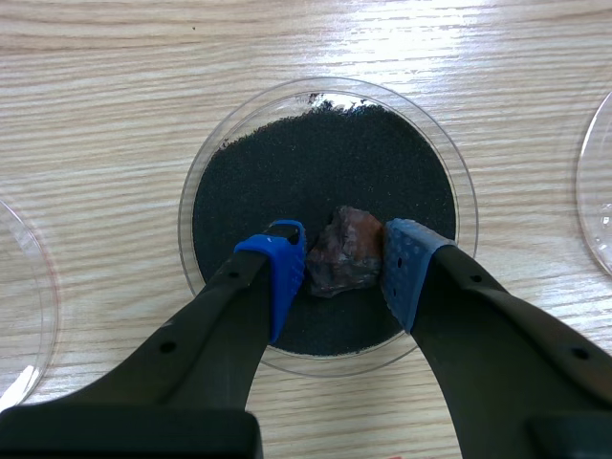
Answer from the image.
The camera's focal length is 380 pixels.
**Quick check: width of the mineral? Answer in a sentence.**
To grasp the mineral, the gripper must open about 2.7 centimetres.

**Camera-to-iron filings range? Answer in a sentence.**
The iron filings appear at a camera distance of 12.2 centimetres.

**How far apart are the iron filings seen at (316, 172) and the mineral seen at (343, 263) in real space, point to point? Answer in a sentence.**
Going straight from the iron filings to the mineral covers 3.5 centimetres.

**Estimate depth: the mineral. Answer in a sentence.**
The mineral is at a depth of 13.5 centimetres.

